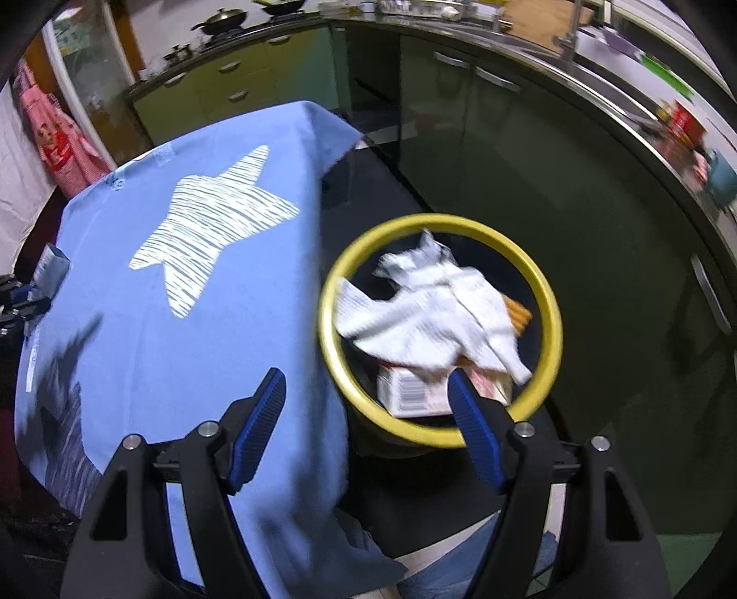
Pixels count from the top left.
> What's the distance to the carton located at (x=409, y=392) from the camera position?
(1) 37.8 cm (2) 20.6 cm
(2)
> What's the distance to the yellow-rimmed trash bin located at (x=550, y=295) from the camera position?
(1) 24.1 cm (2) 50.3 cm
(1)
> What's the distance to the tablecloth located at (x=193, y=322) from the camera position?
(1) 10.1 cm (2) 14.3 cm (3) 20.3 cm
(3)
